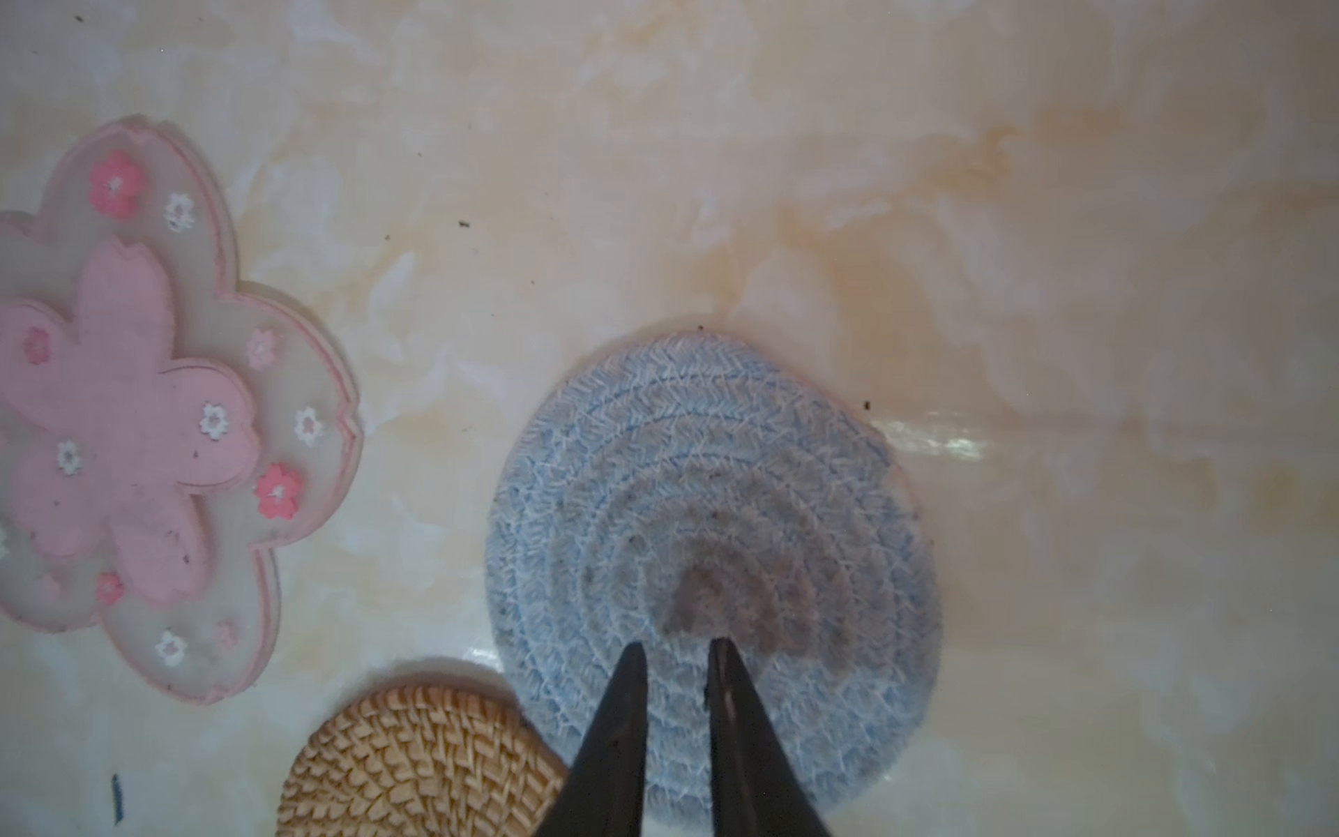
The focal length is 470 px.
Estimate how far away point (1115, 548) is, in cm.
9.6
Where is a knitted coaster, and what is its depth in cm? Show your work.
Position in the image: (704, 507)
Edges: (492, 619), (925, 539)
Span in pixels = √((925 - 492)² + (619 - 539)²) = 440 px
Real span ≈ 10.6 cm
Depth = focal length · real span / span in pixels = 470 · 10.6 / 440 = 11.3 cm
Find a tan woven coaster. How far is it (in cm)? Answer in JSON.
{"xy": [429, 759], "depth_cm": 12.4}
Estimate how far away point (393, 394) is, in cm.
12.3
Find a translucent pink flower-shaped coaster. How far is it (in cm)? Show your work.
Position in the image: (183, 443)
Edges: (180, 137), (180, 698)
Span in pixels = 698 - 137 = 561 px
Real span ≈ 15.5 cm
Depth = focal length · real span / span in pixels = 470 · 15.5 / 561 = 13.0 cm
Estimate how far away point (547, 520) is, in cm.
11.5
